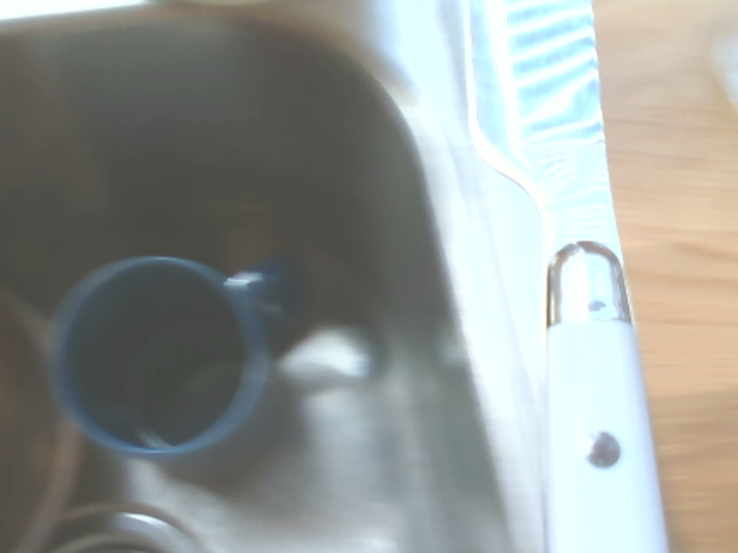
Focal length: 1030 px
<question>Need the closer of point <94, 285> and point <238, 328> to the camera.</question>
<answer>Point <94, 285>.</answer>
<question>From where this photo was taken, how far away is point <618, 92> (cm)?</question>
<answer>56.4 centimeters.</answer>
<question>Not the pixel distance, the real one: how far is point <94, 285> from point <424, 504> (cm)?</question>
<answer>18.8 centimeters.</answer>
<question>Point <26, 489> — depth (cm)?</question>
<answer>49.7 centimeters.</answer>
